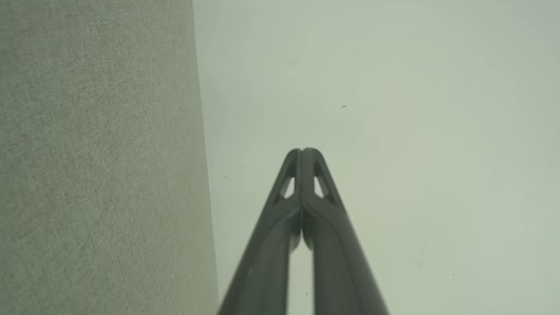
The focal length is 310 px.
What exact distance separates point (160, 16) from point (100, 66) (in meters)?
0.09

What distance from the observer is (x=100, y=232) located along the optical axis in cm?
20.4

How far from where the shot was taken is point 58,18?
14.8 cm

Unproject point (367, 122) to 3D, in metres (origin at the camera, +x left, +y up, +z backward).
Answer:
(-0.159, 0.064, -0.557)

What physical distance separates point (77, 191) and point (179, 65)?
0.15 meters

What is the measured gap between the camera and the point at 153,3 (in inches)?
9.03

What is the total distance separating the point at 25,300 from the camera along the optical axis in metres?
0.16

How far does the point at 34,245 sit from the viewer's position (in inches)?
6.23

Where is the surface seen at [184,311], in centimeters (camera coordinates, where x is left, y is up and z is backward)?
(10.8, -17.4, -37.4)

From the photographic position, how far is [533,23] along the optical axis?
1.393 feet

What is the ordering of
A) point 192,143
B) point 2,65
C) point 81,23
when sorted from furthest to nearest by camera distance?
point 192,143 → point 81,23 → point 2,65

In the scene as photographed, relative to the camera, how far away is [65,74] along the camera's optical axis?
15.8 cm

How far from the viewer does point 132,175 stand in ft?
0.76

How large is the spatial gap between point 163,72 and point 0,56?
139 millimetres

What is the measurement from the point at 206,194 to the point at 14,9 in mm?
303

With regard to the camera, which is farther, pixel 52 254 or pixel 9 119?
pixel 52 254

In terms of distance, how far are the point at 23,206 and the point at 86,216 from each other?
0.04 m

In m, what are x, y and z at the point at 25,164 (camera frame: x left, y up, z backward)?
(0.117, -0.003, -0.145)

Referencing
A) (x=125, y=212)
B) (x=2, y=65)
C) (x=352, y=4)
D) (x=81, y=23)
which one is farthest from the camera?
(x=352, y=4)

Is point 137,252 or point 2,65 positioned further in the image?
point 137,252

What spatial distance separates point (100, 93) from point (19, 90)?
51mm

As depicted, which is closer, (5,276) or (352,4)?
(5,276)

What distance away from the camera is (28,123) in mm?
143
